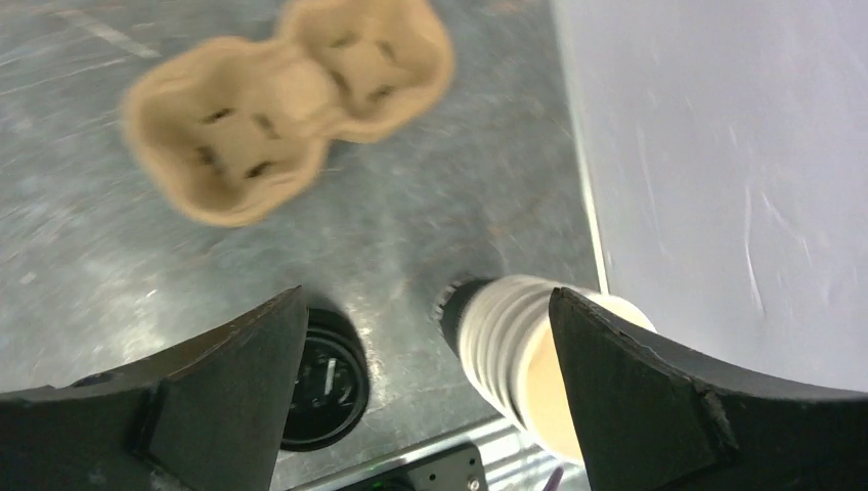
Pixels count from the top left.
> Please estimate how far the brown pulp cup carrier @ x=236, y=112 lies ahead of the gripper tips along its pointing axis.
19.3 cm
> Should the hand be moved left or right to match up with the brown pulp cup carrier @ x=236, y=112?
left
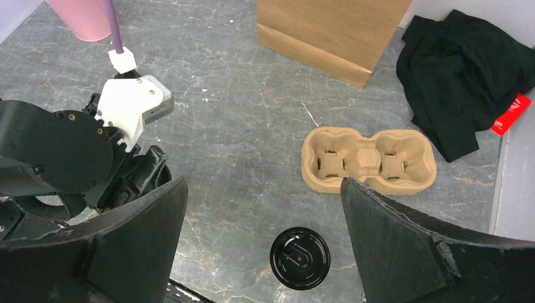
> Please estimate how far the black lid lies ahead of the gripper tips along its pointing axis.
5.1 cm
> Should the hand be moved left or right to match up with the brown pulp cup carrier?
right
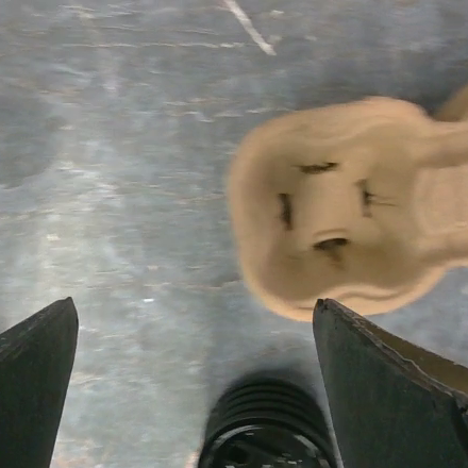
> Please estimate how far the brown pulp cup carrier lies ahead of the gripper tips along its pointing axis.
10.2 cm
> Should the hand be moved left or right to match up with the brown pulp cup carrier?
right
